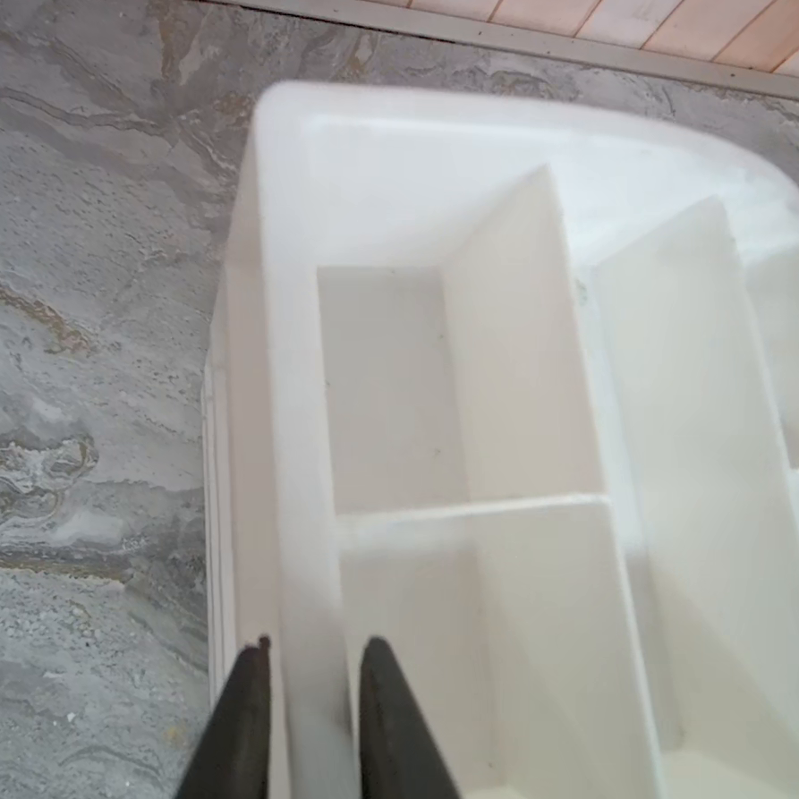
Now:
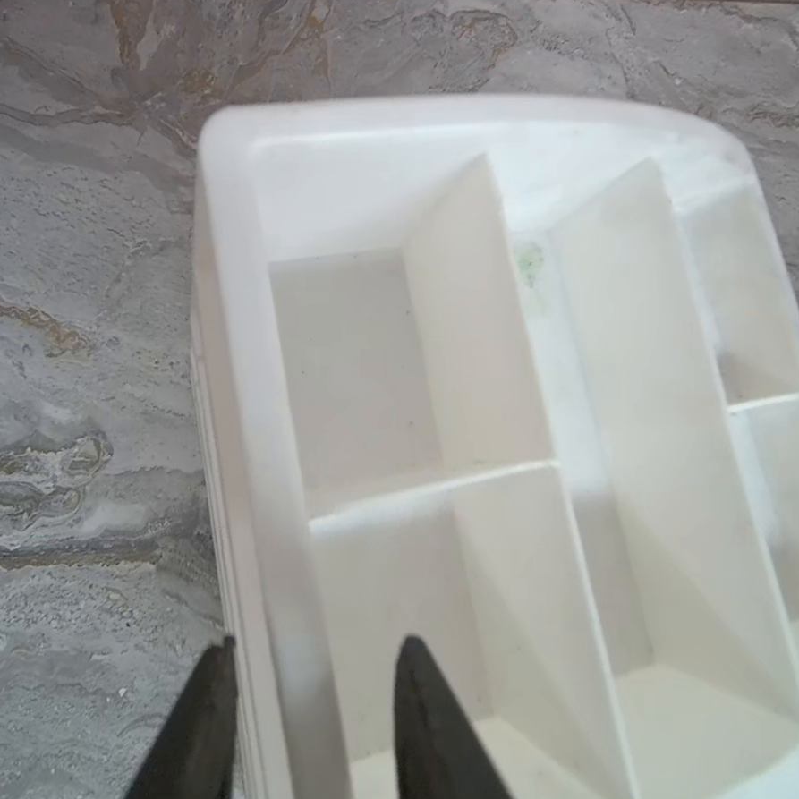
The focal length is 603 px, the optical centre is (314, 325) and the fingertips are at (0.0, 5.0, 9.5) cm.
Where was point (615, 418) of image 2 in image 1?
[657, 474]
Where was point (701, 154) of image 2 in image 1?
[768, 198]
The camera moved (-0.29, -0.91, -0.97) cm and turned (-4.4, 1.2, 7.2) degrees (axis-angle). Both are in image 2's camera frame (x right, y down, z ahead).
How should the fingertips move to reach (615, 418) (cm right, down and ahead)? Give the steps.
In image 1: (657, 474)
Lens distortion: small, but non-square pixels can throw off triangulation
Estimated depth ≈ 19.2 cm
Right of the camera ≈ 9.6 cm
Down from the camera ≈ 2.8 cm
From the fingertips = (right, down, depth) − fingertips = (9.6, 2.8, 19.2) − (0.0, 5.0, 9.5) = (9.6, -2.2, 9.7) cm
If I closed now, would that point be between the fingertips? no
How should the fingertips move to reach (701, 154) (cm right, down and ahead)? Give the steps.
In image 1: (768, 198)
Lens distortion: small, but non-square pixels can throw off triangulation
Estimated depth ≈ 17.5 cm
Right of the camera ≈ 11.3 cm
Down from the camera ≈ -4.7 cm
From the fingertips = (right, down, depth) − fingertips = (11.3, -4.7, 17.5) − (0.0, 5.0, 9.5) = (11.3, -9.7, 8.0) cm
If I closed now, would that point be between the fingertips? no
